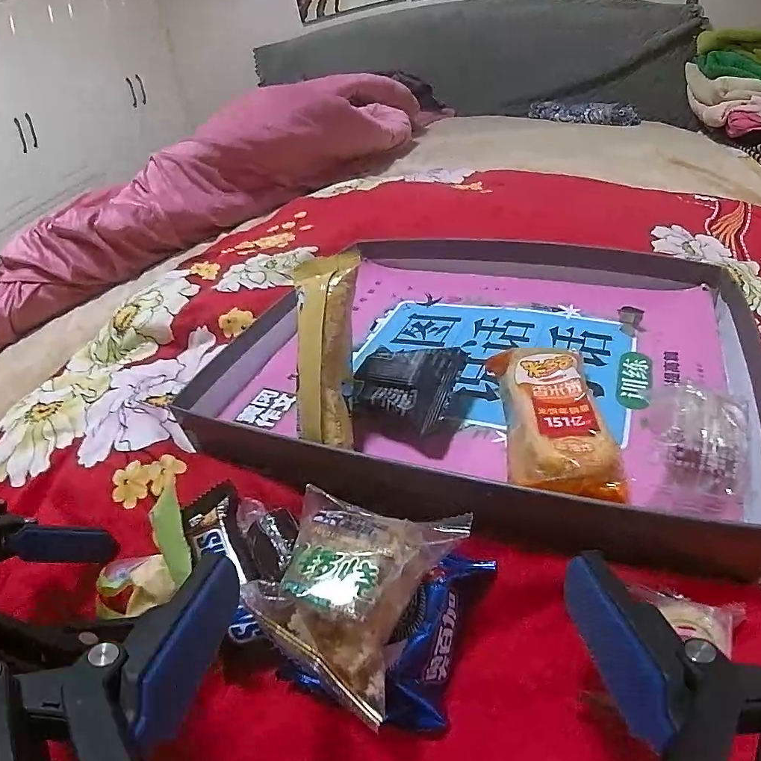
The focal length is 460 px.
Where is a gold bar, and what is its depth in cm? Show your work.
Position in the image: (325, 358)
Edge pixels: (297, 347), (351, 349)
Span in the image = sqrt((351 - 297)^2 + (349 - 347)^2) = 54 px
Physical span: about 2.6 cm
Depth = focal length * physical span / span in the image = 460 * 2.6 / 54 = 22.1 cm
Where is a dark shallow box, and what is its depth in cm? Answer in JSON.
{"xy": [485, 499], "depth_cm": 16.4}
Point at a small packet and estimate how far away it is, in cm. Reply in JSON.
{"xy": [694, 619], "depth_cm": 11.6}
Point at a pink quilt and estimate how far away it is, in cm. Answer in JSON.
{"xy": [231, 178], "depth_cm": 68.1}
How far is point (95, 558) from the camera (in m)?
0.190
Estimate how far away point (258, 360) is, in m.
0.293
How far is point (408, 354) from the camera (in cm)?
22.3
